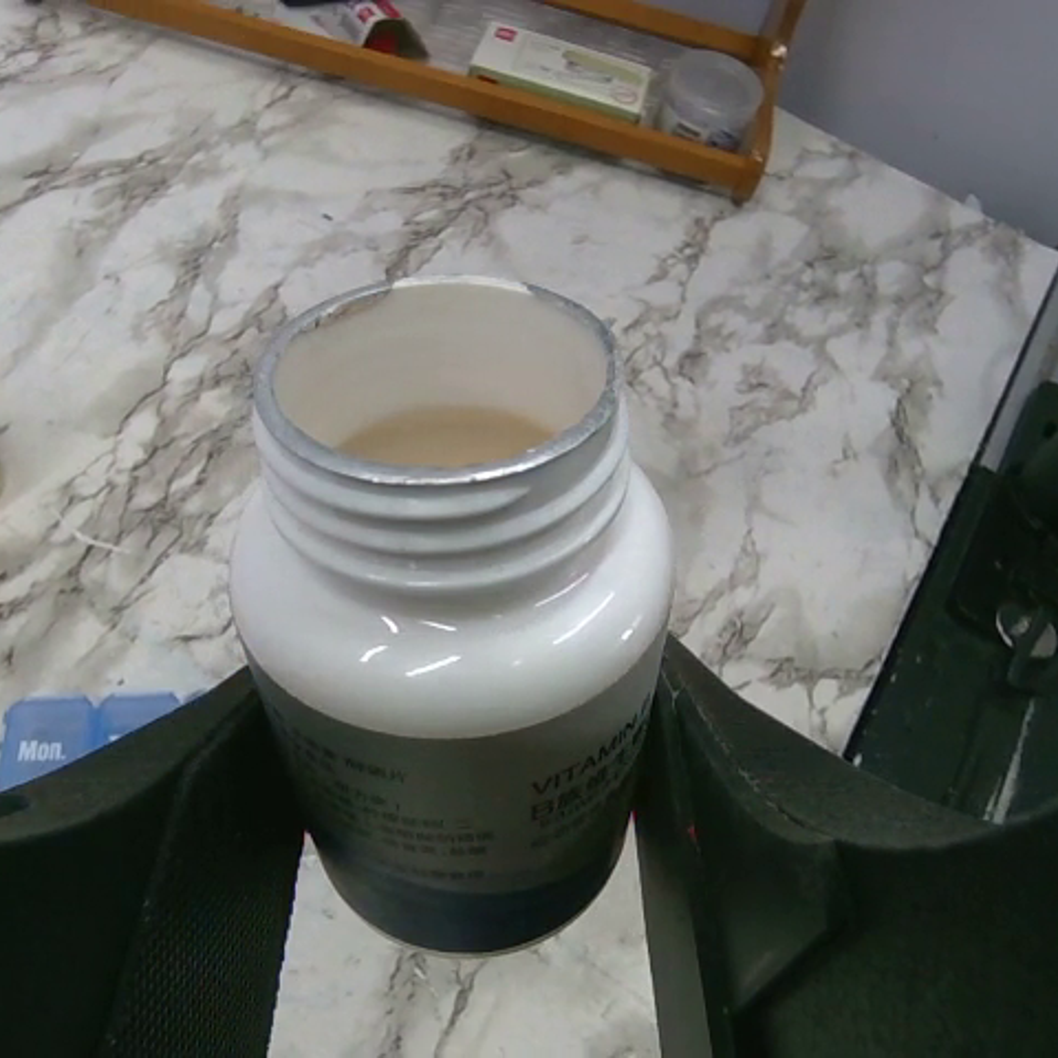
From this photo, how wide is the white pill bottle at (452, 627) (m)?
Best guess: 0.045 m.

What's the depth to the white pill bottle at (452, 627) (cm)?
Estimated at 8.2 cm.

